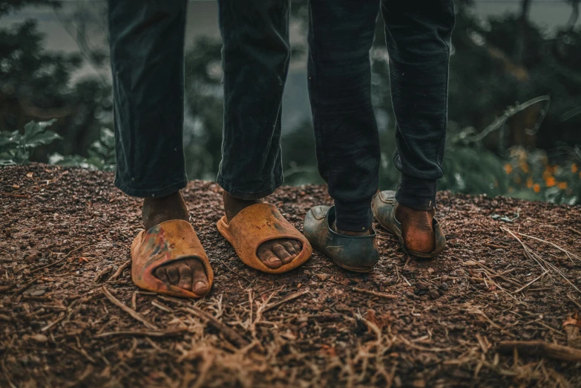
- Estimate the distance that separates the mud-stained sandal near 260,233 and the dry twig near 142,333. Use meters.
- 0.287 metres
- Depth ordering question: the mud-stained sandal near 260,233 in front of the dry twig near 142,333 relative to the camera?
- no
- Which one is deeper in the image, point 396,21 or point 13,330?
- point 396,21
